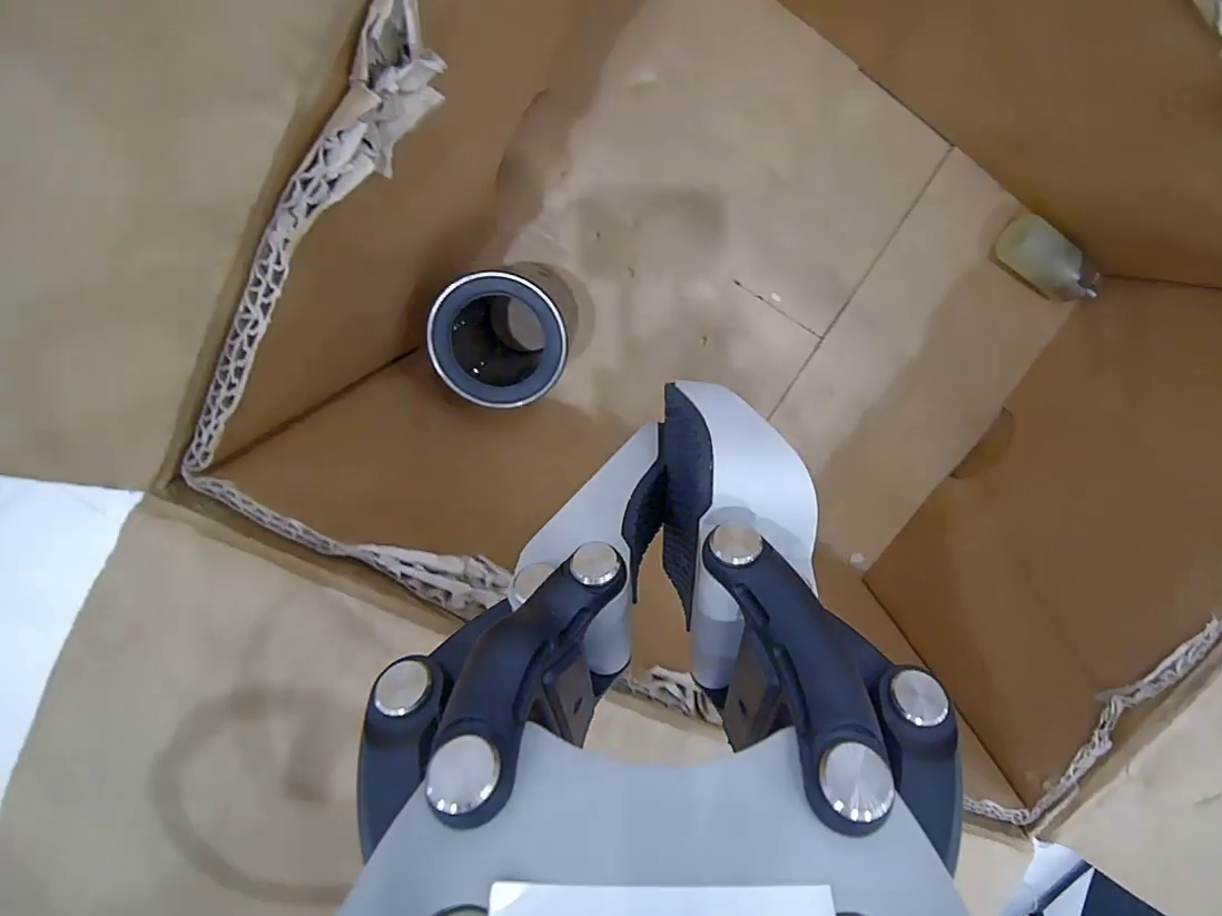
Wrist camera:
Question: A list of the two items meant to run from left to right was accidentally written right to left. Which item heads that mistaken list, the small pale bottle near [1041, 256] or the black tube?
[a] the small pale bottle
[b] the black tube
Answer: [a]

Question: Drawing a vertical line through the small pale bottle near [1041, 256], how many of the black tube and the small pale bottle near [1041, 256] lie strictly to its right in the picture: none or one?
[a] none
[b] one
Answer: [a]

